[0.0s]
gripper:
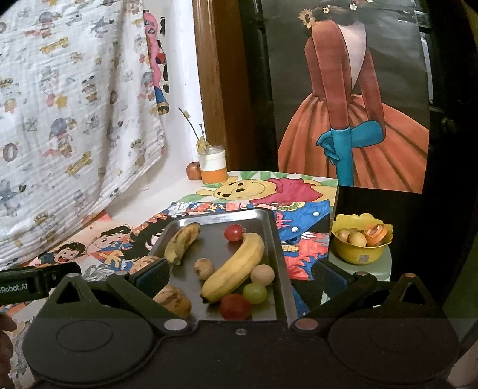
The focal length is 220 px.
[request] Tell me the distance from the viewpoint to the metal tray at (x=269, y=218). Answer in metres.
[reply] 0.380 m
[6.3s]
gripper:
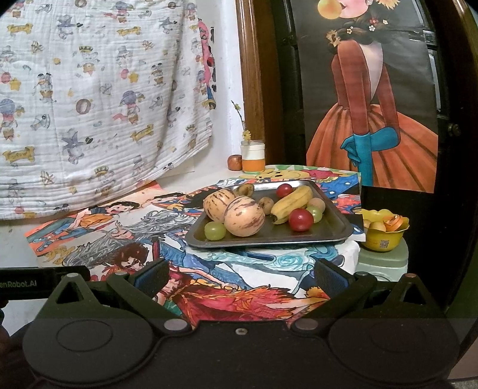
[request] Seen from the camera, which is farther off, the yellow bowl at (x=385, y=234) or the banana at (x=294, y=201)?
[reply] The yellow bowl
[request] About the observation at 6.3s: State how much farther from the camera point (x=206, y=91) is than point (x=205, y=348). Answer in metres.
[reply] 0.606 m
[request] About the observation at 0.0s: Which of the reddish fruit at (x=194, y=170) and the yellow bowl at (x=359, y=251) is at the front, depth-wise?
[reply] The yellow bowl
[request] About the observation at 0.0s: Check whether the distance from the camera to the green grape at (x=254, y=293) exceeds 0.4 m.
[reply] No
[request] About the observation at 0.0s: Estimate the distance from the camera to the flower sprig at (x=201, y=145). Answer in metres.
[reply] 0.554 m
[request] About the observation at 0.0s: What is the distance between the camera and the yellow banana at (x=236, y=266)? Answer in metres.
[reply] 0.250 m
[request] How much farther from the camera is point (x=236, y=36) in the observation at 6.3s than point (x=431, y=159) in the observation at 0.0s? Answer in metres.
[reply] 0.133 m
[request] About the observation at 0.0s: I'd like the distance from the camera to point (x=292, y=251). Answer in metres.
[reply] 0.316 m
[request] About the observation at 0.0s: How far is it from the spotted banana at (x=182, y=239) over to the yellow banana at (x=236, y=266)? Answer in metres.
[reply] 0.122 m
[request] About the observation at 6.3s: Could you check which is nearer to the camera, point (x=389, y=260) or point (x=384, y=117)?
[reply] Point (x=389, y=260)
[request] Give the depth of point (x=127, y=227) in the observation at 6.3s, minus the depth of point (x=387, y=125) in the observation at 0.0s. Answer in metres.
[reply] -0.291 m
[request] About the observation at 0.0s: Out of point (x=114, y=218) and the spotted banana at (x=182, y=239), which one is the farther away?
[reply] Point (x=114, y=218)
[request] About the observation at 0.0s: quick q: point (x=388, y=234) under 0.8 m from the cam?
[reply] Yes
